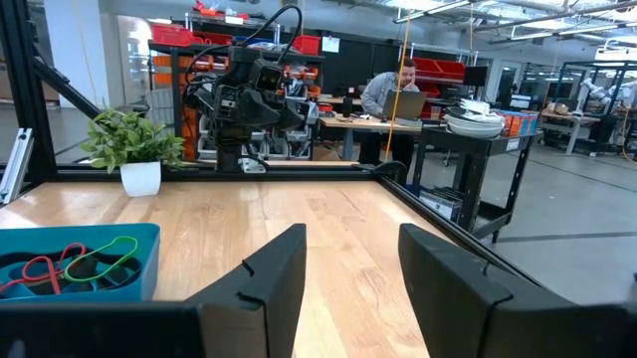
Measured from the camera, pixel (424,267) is 8.5 centimetres away.
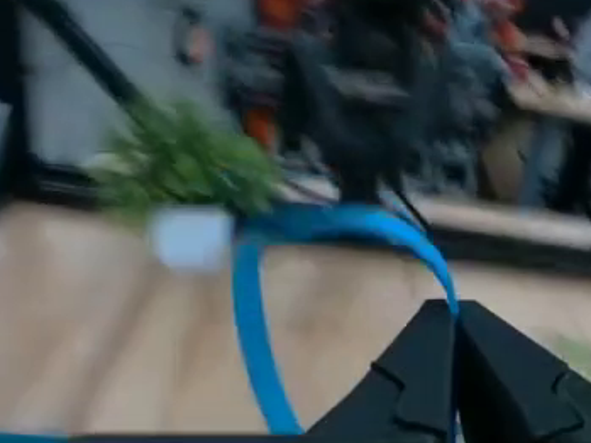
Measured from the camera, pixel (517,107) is 225.6 centimetres away.
